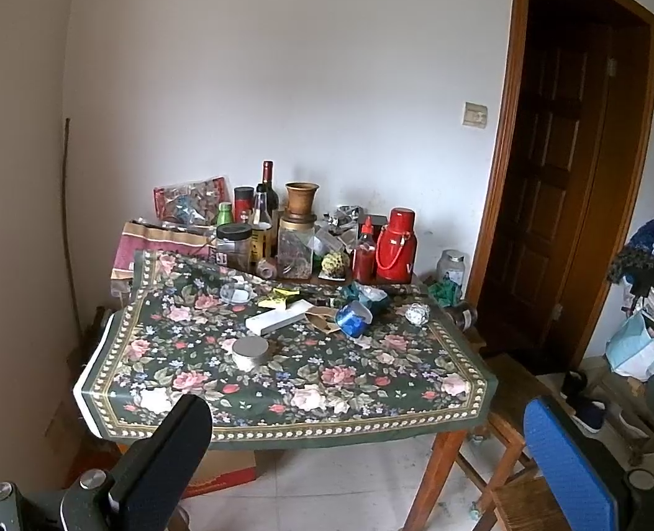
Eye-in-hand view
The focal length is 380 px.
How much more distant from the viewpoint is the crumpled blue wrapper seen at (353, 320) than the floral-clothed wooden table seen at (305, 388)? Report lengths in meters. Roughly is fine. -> 0.12
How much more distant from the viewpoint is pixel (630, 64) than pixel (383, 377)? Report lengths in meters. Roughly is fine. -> 0.55
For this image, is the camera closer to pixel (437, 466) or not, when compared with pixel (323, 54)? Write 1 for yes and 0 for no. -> 1
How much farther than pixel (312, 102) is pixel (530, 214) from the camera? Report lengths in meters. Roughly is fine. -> 0.88
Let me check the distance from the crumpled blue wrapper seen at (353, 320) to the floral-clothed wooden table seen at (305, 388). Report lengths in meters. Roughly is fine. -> 0.18
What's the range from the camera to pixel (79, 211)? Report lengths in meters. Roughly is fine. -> 1.13
